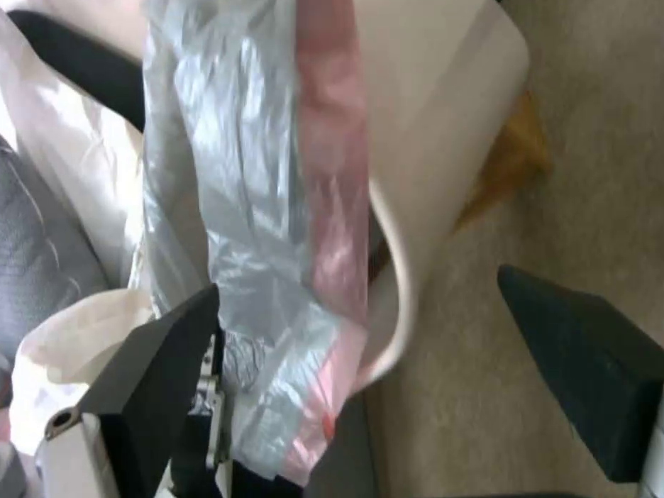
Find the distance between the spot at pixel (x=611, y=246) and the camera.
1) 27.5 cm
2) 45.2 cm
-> 2
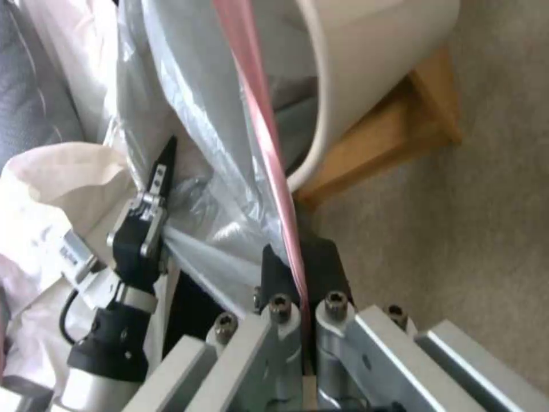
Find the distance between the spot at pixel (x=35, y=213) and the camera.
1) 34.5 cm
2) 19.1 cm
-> 1
